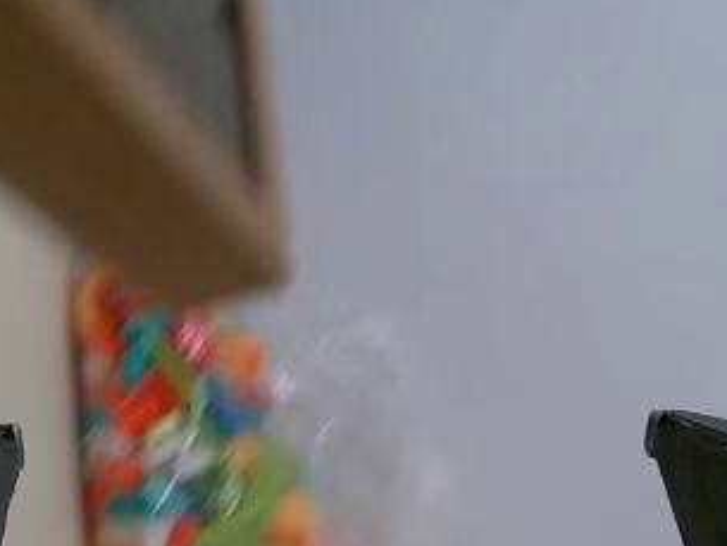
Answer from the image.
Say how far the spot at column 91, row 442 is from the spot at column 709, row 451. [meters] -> Approx. 0.452 m
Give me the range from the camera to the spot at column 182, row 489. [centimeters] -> Approx. 51.3 cm
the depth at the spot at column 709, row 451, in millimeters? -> Approx. 97 mm
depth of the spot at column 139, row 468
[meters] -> Approx. 0.502 m
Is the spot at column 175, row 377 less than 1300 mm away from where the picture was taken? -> Yep
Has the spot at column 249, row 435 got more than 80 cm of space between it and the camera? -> Nope
